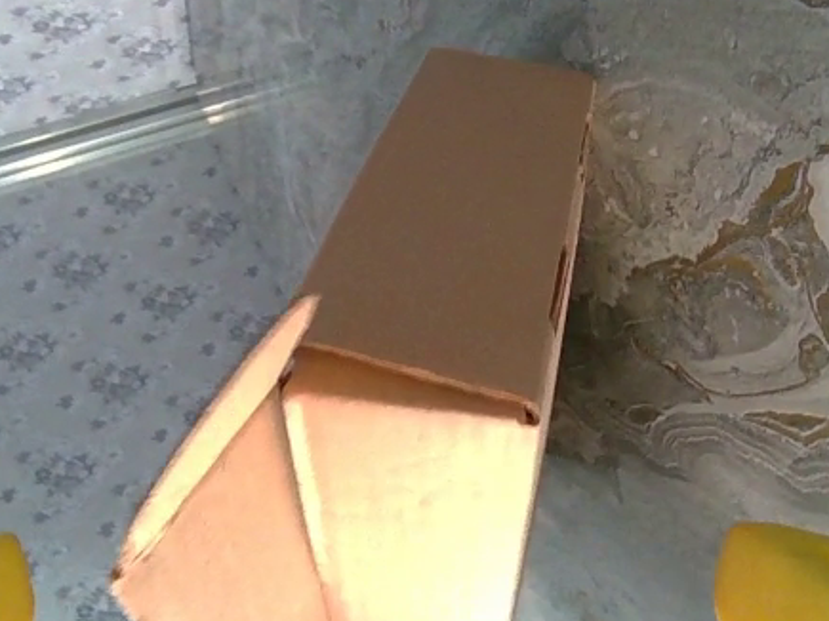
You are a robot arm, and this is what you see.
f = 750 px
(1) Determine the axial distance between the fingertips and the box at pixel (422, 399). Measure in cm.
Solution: 2.0 cm
